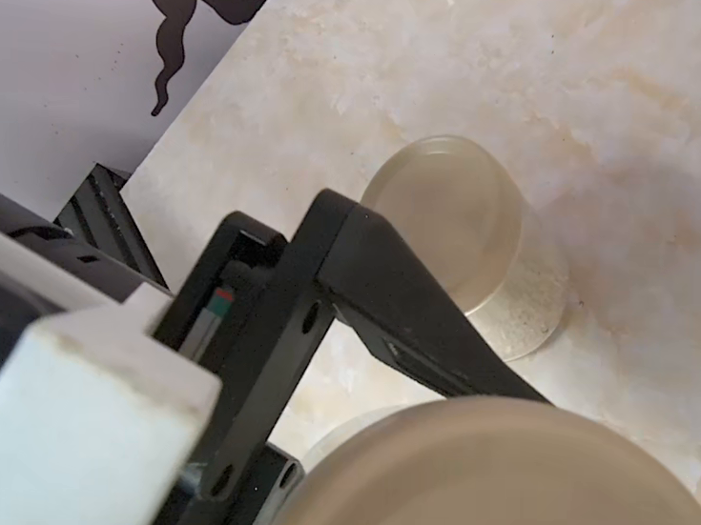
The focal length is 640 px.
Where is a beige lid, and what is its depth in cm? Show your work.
Location: (442, 190)
Opposite edges: (400, 150), (509, 268)
Size in the image = sqrt((509 - 400)^2 + (268 - 150)^2) = 161 px
Physical size ≈ 7.9 cm
Distance from the camera = focal length * physical size / size in the image = 640 * 7.9 / 161 = 31.4 cm
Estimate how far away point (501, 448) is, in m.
0.096
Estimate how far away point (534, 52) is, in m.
0.437
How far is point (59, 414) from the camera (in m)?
0.065
